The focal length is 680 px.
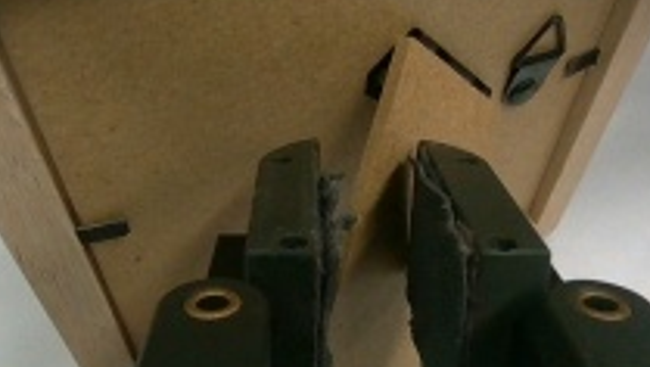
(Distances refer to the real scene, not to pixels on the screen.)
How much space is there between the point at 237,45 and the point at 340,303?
0.124 ft

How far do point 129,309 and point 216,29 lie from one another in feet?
0.179

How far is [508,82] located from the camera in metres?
0.121

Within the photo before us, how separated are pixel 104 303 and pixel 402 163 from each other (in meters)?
0.055

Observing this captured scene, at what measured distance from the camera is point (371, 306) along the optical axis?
100 millimetres

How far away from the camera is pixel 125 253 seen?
0.352 ft

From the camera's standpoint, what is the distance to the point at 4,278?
167 millimetres

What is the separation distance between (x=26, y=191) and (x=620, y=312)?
74 mm

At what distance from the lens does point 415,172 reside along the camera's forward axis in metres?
0.091

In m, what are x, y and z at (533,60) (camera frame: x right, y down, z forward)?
(0.037, -0.022, 0.123)

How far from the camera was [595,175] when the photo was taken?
0.651 feet

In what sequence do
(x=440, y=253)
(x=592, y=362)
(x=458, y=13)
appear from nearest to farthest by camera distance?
1. (x=592, y=362)
2. (x=440, y=253)
3. (x=458, y=13)

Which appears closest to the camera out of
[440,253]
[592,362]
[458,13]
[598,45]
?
[592,362]

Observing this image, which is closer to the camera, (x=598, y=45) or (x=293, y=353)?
(x=293, y=353)

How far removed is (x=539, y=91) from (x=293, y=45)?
6.5cm

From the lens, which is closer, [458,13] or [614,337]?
[614,337]

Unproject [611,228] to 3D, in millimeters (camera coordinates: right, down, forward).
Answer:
(79, 13, 189)

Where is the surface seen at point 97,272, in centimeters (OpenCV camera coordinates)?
(-3.6, 1.4, 10.6)

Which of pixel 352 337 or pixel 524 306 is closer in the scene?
pixel 524 306

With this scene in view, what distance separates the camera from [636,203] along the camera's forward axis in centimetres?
19.5

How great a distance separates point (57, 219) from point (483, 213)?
0.192 ft

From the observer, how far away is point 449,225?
78 mm

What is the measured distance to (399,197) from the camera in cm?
9.8
